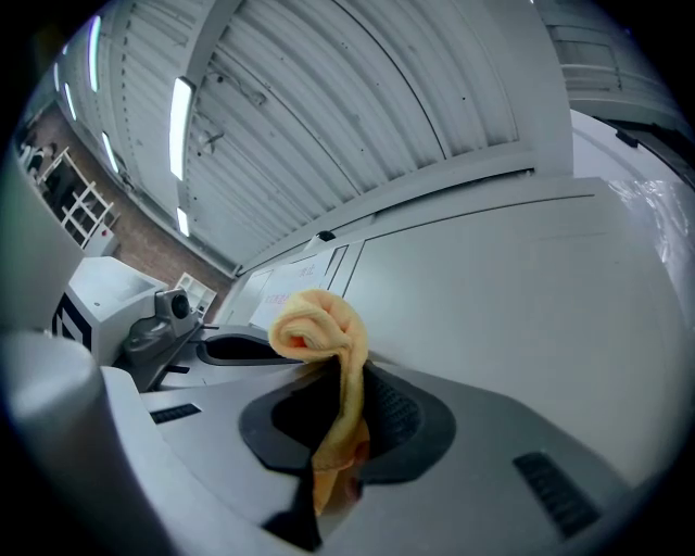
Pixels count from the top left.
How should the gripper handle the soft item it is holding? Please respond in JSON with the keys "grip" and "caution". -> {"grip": "Maintain a gentle but secure pinch on the fabric.", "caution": "Keep loose folds from catching on nearby equipment."}
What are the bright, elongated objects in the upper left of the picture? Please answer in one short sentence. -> They are illuminated tube-style ceiling lights.
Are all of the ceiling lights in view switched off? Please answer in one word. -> No
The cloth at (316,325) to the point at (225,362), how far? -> 6.6 cm
